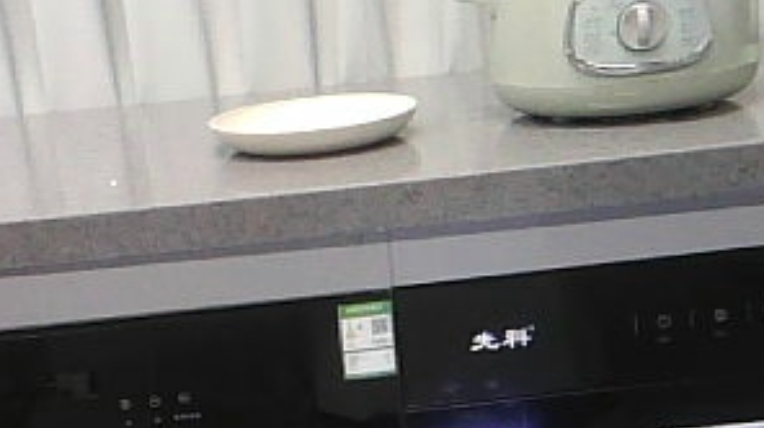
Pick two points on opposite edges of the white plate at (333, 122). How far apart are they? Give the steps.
Physical size ≈ 17.2 cm
Endpoints: (215, 132), (408, 116)
Apparent size = √((408 - 215)² + (132 - 116)²) = 194 px
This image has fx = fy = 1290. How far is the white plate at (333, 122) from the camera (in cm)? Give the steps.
Depth = focal length · physical size / apparent size = 1290 · 17.2 / 194 = 114.4 cm
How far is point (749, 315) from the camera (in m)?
1.06
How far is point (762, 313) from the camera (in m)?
1.06
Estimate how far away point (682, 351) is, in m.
1.07
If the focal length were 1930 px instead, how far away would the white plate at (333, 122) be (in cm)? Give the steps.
Depth = focal length · physical size / apparent size = 1930 · 17.2 / 194 = 171.1 cm
